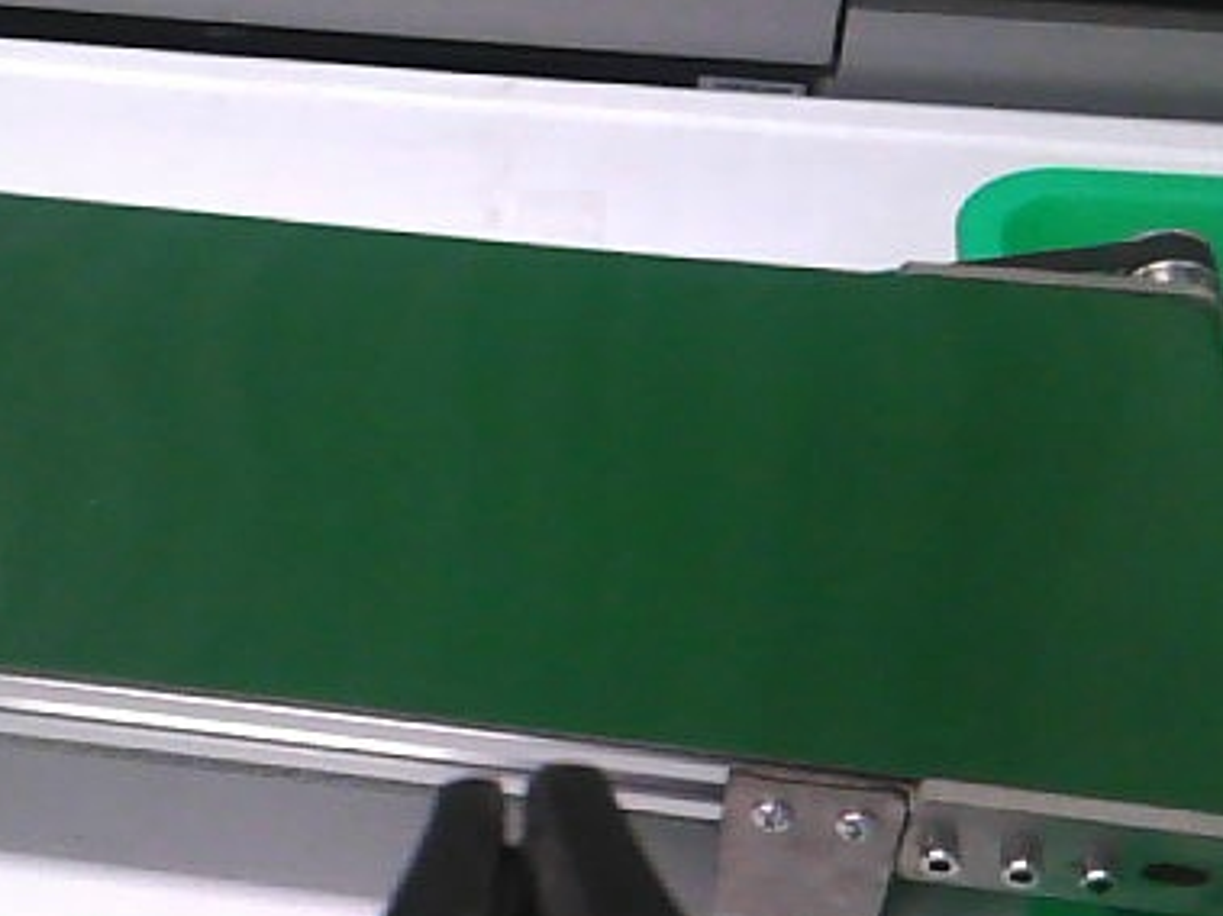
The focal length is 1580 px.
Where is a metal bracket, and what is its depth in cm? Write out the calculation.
Pixel: (805, 846)
Opposite edges: (718, 858), (887, 883)
Apparent span = sqrt((887 - 718)^2 + (883 - 858)^2) = 171 px
Physical span: about 3.3 cm
Depth = focal length * physical span / apparent span = 1580 * 3.3 / 171 = 30.5 cm
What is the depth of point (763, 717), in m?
0.300
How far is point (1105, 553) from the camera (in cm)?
32.9
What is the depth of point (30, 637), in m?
0.314
